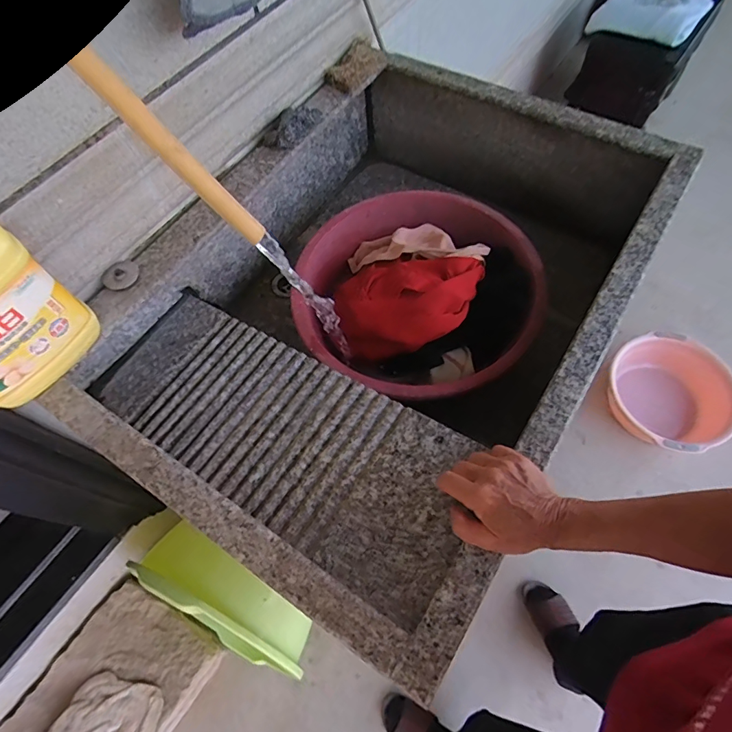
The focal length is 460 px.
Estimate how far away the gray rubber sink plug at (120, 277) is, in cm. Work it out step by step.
Edge pixels: (101, 276), (139, 276)
Real size ≈ 5.1 cm
Size in pixels = 139 − 101 = 38 px
Distance from the camera = focal length × real size ÷ size in pixels = 460 × 5.1 ÷ 38 = 61.7 cm
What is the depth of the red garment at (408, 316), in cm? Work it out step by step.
Edge pixels: (335, 312), (484, 269)
Real size ≈ 22.5 cm
Size in pixels = √((484 − 335)² + (312 − 269)²) = 155 px
Distance from the camera = focal length × real size ÷ size in pixels = 460 × 22.5 ÷ 155 = 66.8 cm
